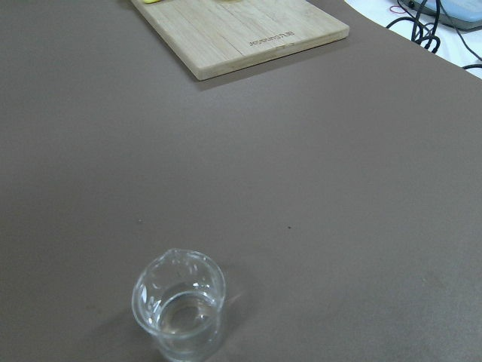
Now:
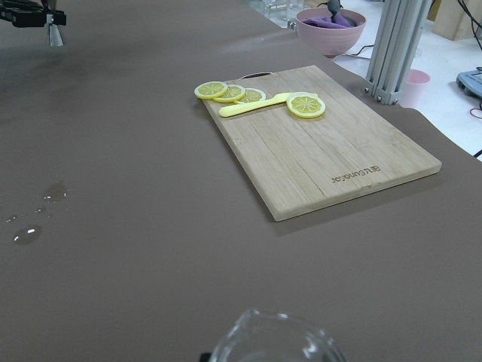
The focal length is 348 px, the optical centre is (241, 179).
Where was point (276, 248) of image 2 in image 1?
[198, 99]
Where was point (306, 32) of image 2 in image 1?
out of view
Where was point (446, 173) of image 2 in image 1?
[355, 38]
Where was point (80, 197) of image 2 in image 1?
[5, 76]
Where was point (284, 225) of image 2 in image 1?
[206, 83]
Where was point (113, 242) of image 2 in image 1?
[41, 106]
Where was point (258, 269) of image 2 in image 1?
[181, 114]
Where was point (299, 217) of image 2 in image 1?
[220, 76]
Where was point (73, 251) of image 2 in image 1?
[1, 115]
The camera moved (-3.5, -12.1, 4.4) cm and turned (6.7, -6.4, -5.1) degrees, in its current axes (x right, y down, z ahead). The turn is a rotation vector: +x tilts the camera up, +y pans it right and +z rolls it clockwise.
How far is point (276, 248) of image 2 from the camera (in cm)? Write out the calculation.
In image 1: (198, 99)
Lens distortion: small
Corrected for the turn = (198, 99) rotated by (-6.7, 6.4, 5.1) degrees = (243, 140)
Shift in y = 140 - 248 = -108 px
Pixels from centre = 140 - 179 = -39 px
Depth = (focal length × move down - pixels from centre × move ahead) / shift = (348 × (-12.1) - (-39) × 4.4) / (-108) = (-4210.8 - (-171.6)) / (-108) = -4039.2 / (-108) = 37.4 cm
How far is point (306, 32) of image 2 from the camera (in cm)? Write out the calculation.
In image 1: out of view, so can't triangulate
Depth ≈ 94.1 cm
